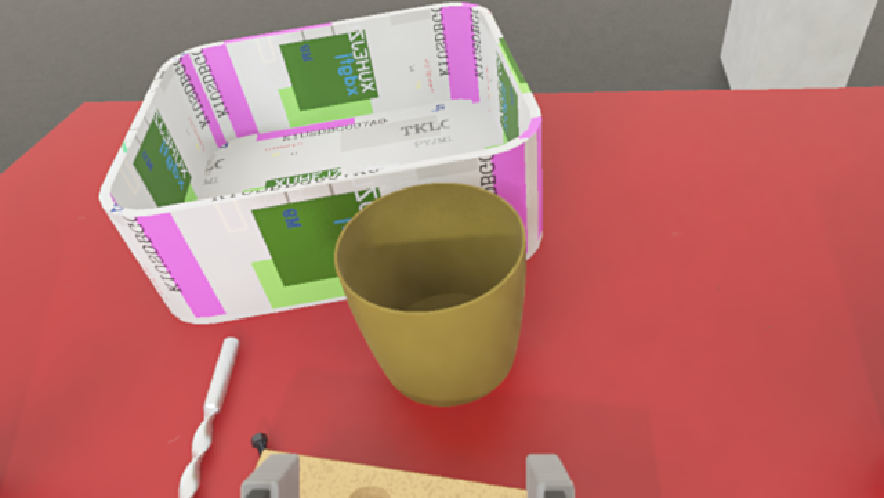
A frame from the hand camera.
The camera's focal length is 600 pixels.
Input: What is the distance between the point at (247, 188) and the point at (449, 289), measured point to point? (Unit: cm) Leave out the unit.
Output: 17
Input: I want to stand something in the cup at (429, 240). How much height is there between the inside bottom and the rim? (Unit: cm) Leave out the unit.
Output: 7
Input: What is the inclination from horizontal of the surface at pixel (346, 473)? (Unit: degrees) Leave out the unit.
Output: 0
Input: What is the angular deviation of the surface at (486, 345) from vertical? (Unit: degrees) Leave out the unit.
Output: 5
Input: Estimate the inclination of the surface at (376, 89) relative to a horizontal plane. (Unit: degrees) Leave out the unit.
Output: 90
